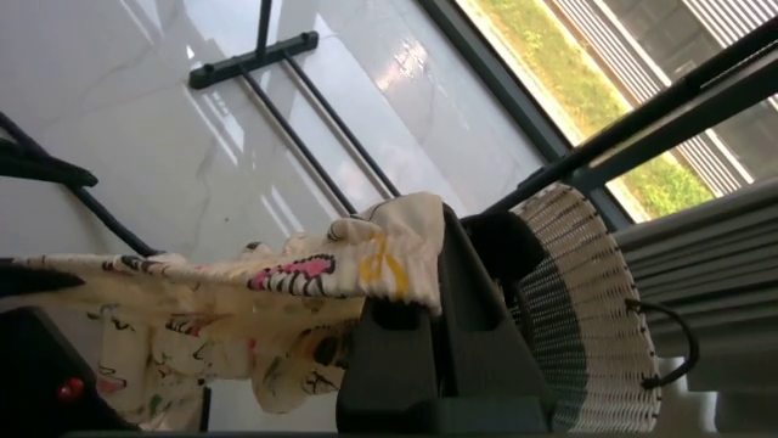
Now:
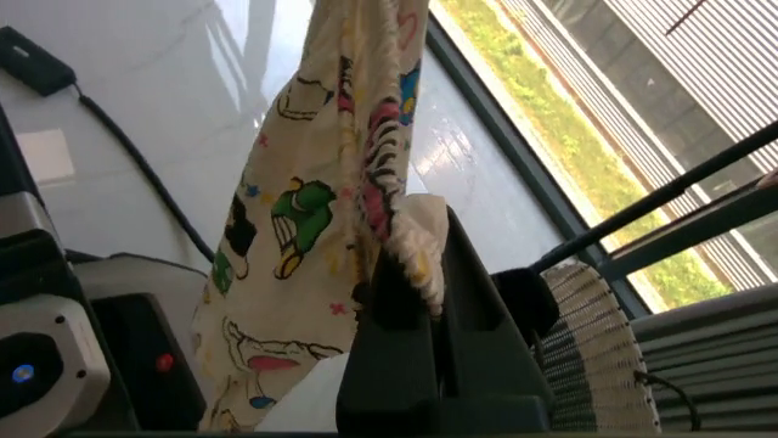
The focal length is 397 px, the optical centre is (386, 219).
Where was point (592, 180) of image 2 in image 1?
[557, 76]
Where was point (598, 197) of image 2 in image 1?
[563, 93]
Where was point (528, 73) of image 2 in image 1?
out of view
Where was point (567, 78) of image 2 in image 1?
out of view
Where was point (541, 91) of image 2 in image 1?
out of view
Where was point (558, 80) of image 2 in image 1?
out of view
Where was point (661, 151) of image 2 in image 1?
[632, 35]
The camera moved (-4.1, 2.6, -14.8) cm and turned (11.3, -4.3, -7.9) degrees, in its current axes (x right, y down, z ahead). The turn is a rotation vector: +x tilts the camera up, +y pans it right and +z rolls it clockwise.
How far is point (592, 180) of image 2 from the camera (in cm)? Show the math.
Match in image 1: (557, 76)
Lens distortion: small
Without the rotation = (557, 76) rotated by (-11.3, 4.3, 7.9) degrees = (598, 182)
Disparity in x = 598 - 592 = 6 px, too small to triangulate
Estimated depth: about 209.4 cm
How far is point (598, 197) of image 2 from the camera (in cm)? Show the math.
Match in image 1: (563, 93)
Lens distortion: small
Without the rotation = (563, 93) rotated by (-11.3, 4.3, 7.9) degrees = (603, 199)
Disparity in x = 603 - 598 = 5 px, too small to triangulate
Estimated depth: about 208.1 cm
